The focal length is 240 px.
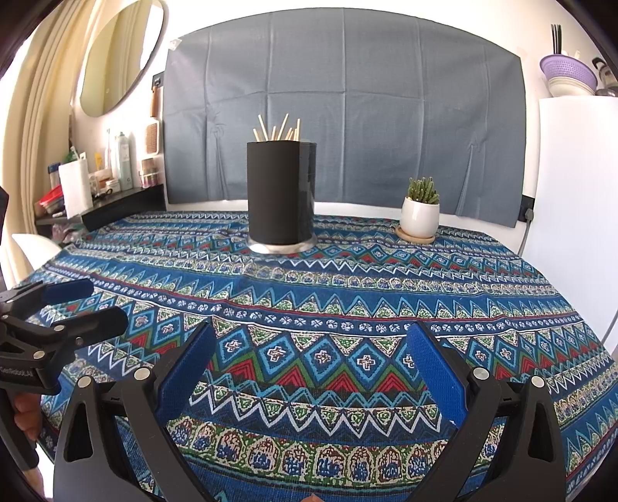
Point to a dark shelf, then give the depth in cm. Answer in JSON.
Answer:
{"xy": [116, 205], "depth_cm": 49.5}

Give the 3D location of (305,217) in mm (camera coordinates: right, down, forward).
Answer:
(-4, -59, 353)

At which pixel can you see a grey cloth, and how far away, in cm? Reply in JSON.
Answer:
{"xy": [344, 116], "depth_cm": 53.0}

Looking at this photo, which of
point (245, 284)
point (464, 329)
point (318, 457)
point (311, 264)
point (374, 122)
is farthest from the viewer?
point (374, 122)

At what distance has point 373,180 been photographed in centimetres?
59.2

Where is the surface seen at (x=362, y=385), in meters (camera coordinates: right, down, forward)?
(0.040, 0.093, 0.150)

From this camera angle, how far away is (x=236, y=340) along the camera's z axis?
188 millimetres

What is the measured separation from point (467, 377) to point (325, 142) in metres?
0.611

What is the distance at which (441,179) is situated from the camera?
55.7 centimetres

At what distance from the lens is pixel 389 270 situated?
30.5 cm

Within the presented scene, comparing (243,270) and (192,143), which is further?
(192,143)

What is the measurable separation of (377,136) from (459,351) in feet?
1.780

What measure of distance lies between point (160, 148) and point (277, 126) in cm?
41.8

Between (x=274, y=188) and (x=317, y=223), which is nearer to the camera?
(x=274, y=188)

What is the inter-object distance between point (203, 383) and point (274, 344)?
0.223 feet

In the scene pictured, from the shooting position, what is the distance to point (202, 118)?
577 mm

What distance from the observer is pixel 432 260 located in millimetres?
344

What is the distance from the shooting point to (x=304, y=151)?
0.307 meters

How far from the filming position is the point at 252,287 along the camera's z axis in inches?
10.49
